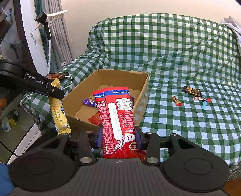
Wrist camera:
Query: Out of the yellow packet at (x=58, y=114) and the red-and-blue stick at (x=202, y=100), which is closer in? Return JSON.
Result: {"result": "yellow packet"}
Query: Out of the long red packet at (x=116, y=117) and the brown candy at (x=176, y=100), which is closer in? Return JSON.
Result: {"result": "long red packet"}
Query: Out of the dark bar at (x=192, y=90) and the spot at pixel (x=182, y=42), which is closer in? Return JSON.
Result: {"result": "dark bar at (x=192, y=90)"}
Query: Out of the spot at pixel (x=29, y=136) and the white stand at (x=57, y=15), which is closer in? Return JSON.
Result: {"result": "white stand at (x=57, y=15)"}
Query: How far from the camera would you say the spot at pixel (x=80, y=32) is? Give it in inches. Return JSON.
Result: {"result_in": 38}
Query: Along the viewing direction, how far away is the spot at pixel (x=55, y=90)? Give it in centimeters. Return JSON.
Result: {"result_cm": 18}
